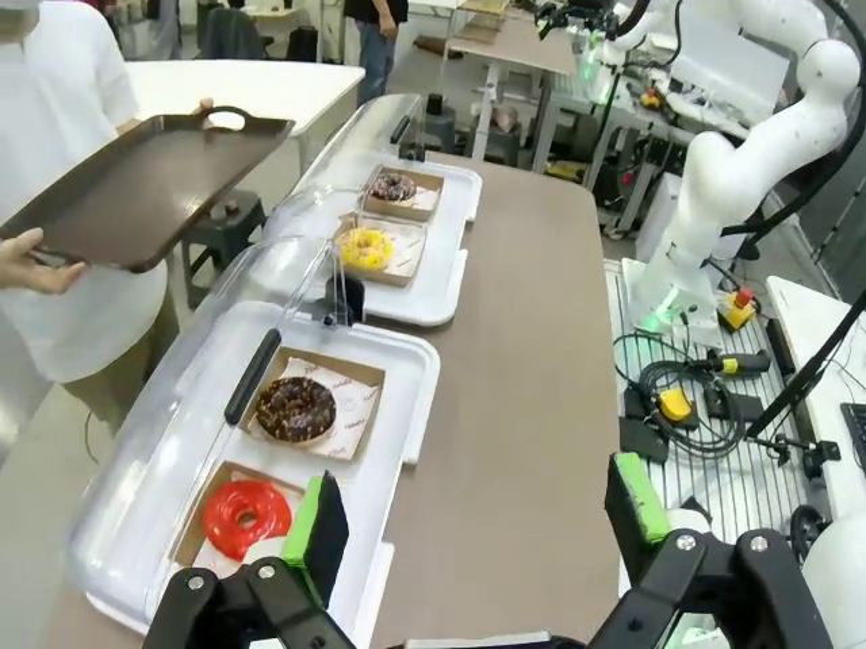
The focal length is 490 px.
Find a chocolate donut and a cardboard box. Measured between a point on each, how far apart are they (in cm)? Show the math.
Chocolate donut: at (295, 409), depth ≈ 54.3 cm
Cardboard box: at (416, 208), depth ≈ 84.2 cm
Difference across the image ≈ 33.0 cm
Depth difference = 84.2 − 54.3 = 29.9 cm
Straight-line distance = √(difference across the image² + depth difference²) = √(33.0² + 29.9²) = 44.5 cm
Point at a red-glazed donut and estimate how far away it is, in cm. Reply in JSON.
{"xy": [248, 513], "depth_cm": 45.3}
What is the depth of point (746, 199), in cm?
70.5
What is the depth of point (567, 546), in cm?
49.9
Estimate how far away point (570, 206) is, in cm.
98.4
